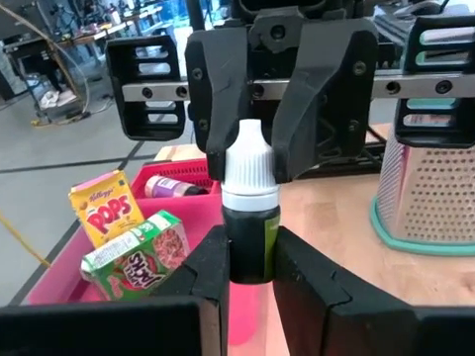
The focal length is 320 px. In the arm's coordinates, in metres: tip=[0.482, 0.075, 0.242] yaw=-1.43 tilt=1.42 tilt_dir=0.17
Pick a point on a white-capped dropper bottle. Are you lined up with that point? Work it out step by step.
White-capped dropper bottle: pixel (248, 186)
Where the gripper would land if lowered vertically: (250, 237)
Offset right in the picture ≈ 0.003 m
Offset up in the picture ≈ -0.008 m, ignoring height (the point only appears above the landing spot because of the viewpoint)
Picture right, in the arm's axes = (cos(yaw), sin(yaw)) = (cos(-1.43), sin(-1.43)) = (0.140, -0.990)
Picture up, in the arm's axes = (-sin(yaw), cos(yaw)) = (0.990, 0.140)
Move = offset right · picture right + offset up · picture up = 0.003 · (0.140, -0.990) + (-0.008) · (0.990, 0.140) = (-0.007, -0.004) m
New position = tip + move = (0.482, 0.075) + (-0.007, -0.004) = (0.475, 0.071) m
Distance to move = √((-0.007)² + (-0.004)²) = 0.008 m
Lined up (within 0.02 m)? 0.008 < 0.02, so yes
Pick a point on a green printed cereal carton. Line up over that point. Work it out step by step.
Green printed cereal carton: pixel (136, 260)
Where the gripper would land if lowered vertically: (250, 237)
Offset right in the picture ≈ -0.150 m
Offset up in the picture ≈ 0.199 m, ignoring height (the point only appears below the landing spot because of the viewpoint)
Picture right, in the arm's axes = (cos(yaw), sin(yaw)) = (cos(-1.43), sin(-1.43)) = (0.140, -0.990)
Picture up, in the arm's axes = (-sin(yaw), cos(yaw)) = (0.990, 0.140)
Move = offset right · picture right + offset up · picture up = -0.150 · (0.140, -0.990) + 0.199 · (0.990, 0.140) = (0.176, 0.176) m
New position = tip + move = (0.482, 0.075) + (0.176, 0.176) = (0.658, 0.251) m
Distance to move = √(0.176² + 0.176²) = 0.249 m
Lined up to begin with (within 0.02 m)? 0.249 ≥ 0.02, so no
